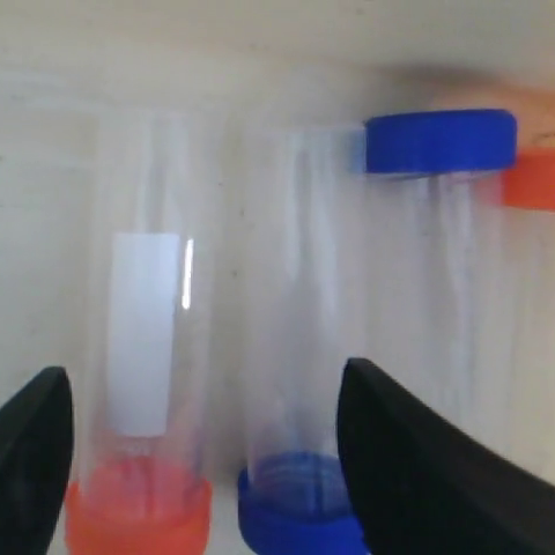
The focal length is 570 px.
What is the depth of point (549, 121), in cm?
15.2
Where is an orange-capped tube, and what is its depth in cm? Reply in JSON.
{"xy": [139, 496], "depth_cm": 12.8}
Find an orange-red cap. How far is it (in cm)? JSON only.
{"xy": [542, 178], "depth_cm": 13.7}
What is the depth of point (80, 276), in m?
0.142
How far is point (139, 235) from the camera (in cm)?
14.3
